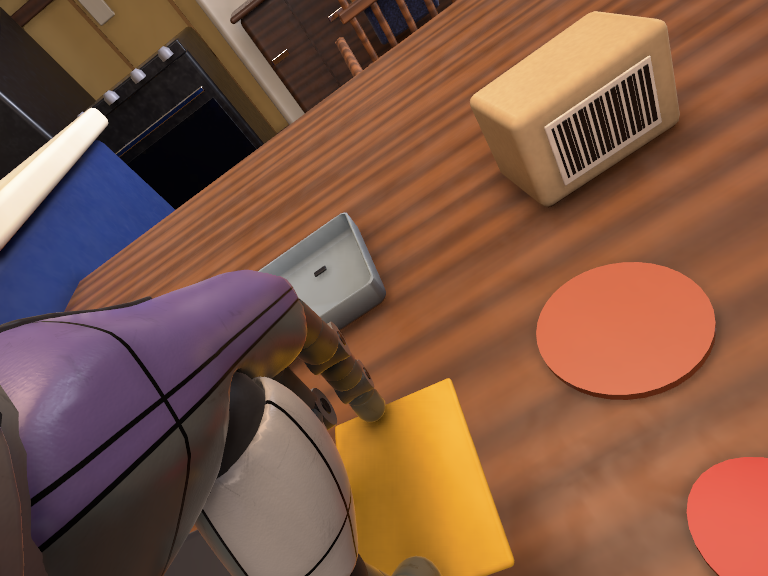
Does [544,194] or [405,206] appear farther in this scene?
[405,206]

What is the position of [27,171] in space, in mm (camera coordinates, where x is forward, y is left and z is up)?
(1055, 824, 269)

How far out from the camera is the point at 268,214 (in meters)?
0.719

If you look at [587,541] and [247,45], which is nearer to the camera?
[587,541]

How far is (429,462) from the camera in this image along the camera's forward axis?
0.591ft

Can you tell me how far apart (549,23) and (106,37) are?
3213mm

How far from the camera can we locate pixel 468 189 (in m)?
0.474

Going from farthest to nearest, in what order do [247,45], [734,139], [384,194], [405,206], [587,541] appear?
[247,45]
[384,194]
[405,206]
[734,139]
[587,541]

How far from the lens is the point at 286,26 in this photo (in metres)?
2.305

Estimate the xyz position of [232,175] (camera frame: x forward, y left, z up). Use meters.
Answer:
(0.964, 0.320, 0.238)

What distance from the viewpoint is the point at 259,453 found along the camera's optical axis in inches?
3.23

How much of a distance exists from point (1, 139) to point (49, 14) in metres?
1.044

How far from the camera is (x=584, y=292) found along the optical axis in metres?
0.312

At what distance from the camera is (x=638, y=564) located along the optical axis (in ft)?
0.687

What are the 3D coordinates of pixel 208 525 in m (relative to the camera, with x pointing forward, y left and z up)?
(0.083, 0.032, -0.043)

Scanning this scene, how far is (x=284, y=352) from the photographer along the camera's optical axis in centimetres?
11.5

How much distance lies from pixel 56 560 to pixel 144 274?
0.900 meters

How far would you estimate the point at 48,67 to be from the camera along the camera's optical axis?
268.0 cm

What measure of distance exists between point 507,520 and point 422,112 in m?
0.560

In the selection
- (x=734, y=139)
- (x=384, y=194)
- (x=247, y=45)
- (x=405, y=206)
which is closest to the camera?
(x=734, y=139)

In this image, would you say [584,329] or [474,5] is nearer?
[584,329]

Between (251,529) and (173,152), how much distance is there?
2858 millimetres

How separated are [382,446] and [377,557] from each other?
0.043 m
